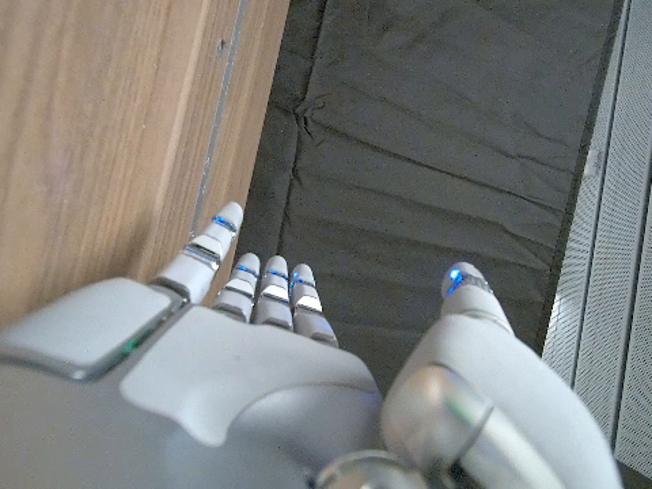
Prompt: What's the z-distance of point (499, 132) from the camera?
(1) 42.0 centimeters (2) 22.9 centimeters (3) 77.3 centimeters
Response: 3

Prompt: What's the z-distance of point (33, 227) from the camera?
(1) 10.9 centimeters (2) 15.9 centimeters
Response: 1

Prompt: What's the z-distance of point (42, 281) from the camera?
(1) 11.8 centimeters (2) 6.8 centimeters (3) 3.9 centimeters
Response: 1

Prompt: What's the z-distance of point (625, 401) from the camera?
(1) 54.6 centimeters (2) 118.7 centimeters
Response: 2

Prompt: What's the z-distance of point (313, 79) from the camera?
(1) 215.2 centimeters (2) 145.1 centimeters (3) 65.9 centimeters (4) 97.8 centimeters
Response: 3

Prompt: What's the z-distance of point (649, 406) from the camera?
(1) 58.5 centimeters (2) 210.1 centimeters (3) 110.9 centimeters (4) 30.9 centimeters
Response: 3

